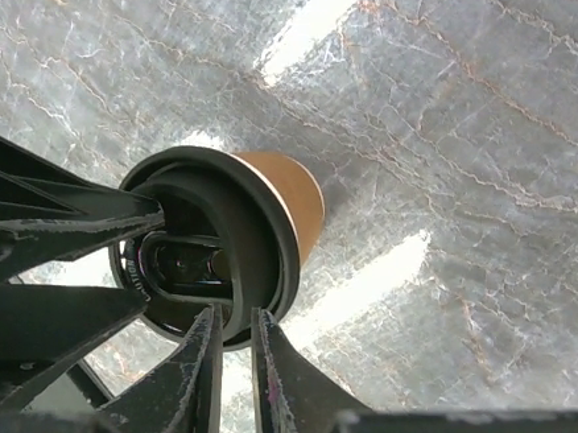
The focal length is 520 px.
Input: Tell me if the surface at x=219, y=44 is nearer to the camera than 60 centimetres.
(1) No
(2) Yes
Output: 2
Input: For this image, is the surface at x=325, y=87 less than 18 centimetres away from the camera?
(1) No
(2) Yes
Output: 1
Input: In this picture, how far from the camera is the surface at x=413, y=394?
(1) 30.0 centimetres
(2) 61.8 centimetres
(3) 127.3 centimetres
Output: 1
Input: Could you estimate how far the surface at x=515, y=357 is from the camera?
(1) 27.6 centimetres
(2) 16.1 centimetres
Output: 1
Input: Estimate depth: the surface at x=20, y=359.
(1) 26.8 centimetres
(2) 9.1 centimetres
(3) 15.6 centimetres
Output: 3
